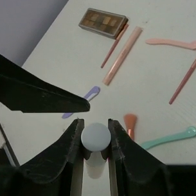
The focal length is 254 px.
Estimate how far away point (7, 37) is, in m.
0.691
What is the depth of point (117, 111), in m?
0.461
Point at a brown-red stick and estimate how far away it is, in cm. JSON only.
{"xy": [187, 75], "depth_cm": 39.9}
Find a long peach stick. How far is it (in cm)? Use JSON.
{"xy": [122, 54], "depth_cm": 49.7}
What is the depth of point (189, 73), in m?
0.399
